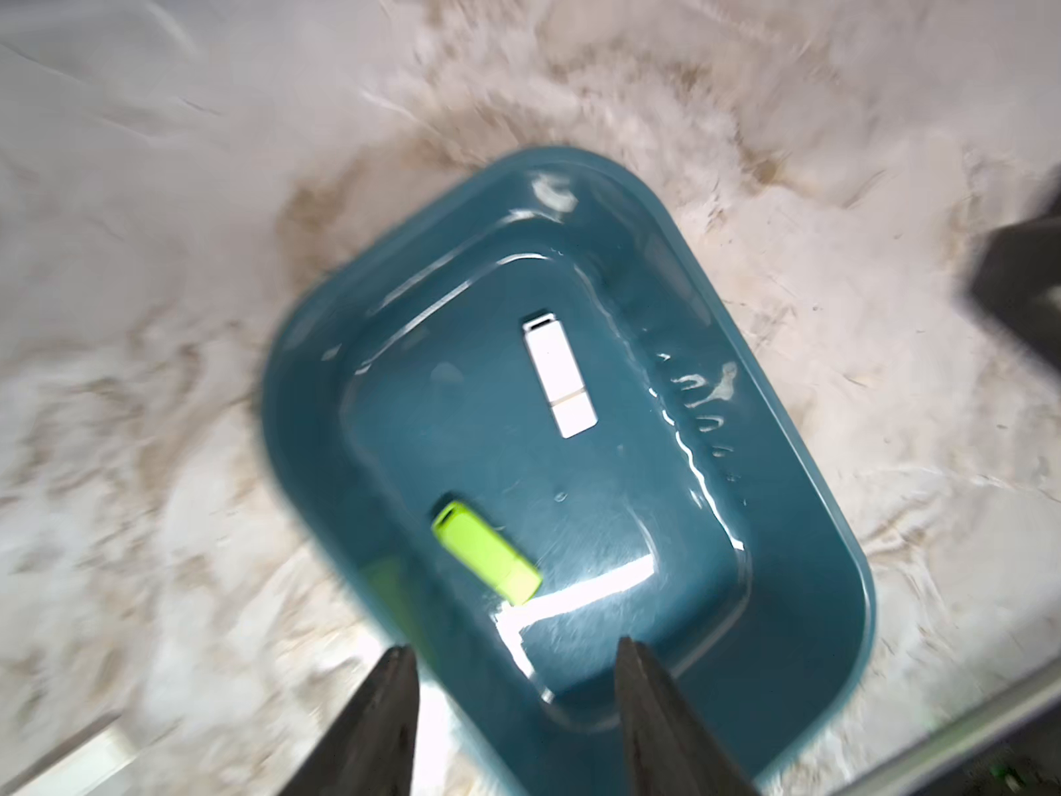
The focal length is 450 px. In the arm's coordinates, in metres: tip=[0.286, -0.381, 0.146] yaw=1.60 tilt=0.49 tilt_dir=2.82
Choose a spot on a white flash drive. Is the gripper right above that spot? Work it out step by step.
White flash drive: at (542, 330)
Where the gripper would land: (477, 522)
Offset right in the picture ~ 0.031 m
Offset up in the picture ~ 0.084 m
Picture right, in the arm's axes = (cos(yaw), sin(yaw)) = (cos(1.60), sin(1.60)) = (-0.029, 1.000)
Picture up, in the arm's axes = (-sin(yaw), cos(yaw)) = (-1.000, -0.029)
Move = offset right * picture right + offset up * picture up = 0.031 * (-0.029, 1.000) + 0.084 * (-1.000, -0.029) = (-0.085, 0.029) m
New position = tip + move = (0.286, -0.381) + (-0.085, 0.029) = (0.201, -0.352) m
Distance to move = sqrt((-0.085)**2 + 0.029**2) = 0.090 m
Lined up (within 0.02 m)? 0.090 >= 0.02, so no
